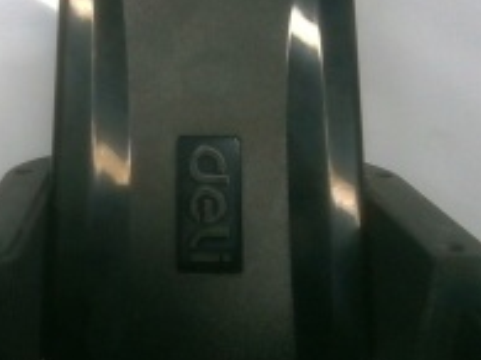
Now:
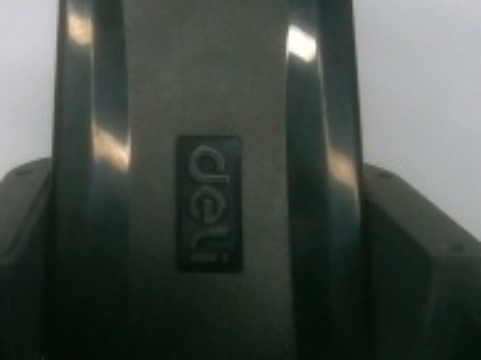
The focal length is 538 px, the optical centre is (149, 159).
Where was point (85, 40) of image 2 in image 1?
moved
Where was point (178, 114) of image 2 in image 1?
moved
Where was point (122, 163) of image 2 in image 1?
moved
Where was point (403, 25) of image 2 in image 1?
out of view
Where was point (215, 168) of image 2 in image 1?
moved
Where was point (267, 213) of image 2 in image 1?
moved
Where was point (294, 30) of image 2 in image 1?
moved
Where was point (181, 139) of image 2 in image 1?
moved
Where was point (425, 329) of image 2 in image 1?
on the gripper
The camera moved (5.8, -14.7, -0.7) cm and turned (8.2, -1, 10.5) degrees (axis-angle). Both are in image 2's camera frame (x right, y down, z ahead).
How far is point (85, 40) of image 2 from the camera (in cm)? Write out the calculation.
In image 1: it moved, so can't triangulate
Depth ≈ 8.0 cm
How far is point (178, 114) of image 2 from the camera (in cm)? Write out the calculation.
In image 1: it moved, so can't triangulate
Depth ≈ 7.8 cm
